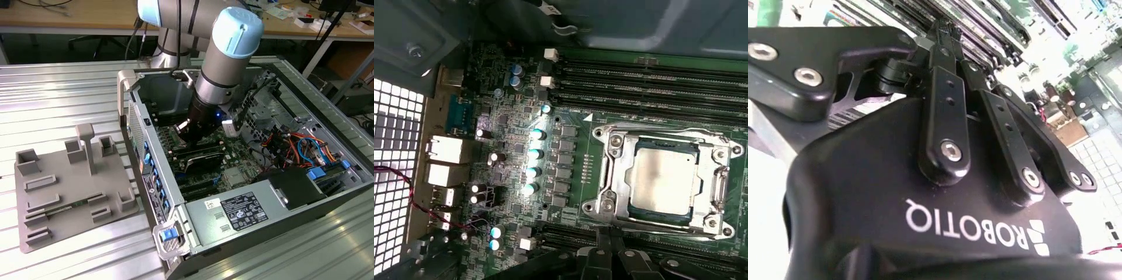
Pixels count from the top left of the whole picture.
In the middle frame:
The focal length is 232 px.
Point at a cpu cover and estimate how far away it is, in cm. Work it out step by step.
Location: (616, 161)
Edges: (601, 170), (726, 186)
Span in the image = sqrt((726 - 601)^2 + (186 - 170)^2) = 126 px
True span: about 8.2 cm
Depth = focal length * true span / span in the image = 232 * 8.2 / 126 = 15.1 cm
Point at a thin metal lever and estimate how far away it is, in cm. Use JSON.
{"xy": [651, 129], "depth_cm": 16.2}
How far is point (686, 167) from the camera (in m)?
0.153
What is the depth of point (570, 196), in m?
0.171
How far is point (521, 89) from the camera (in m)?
0.181
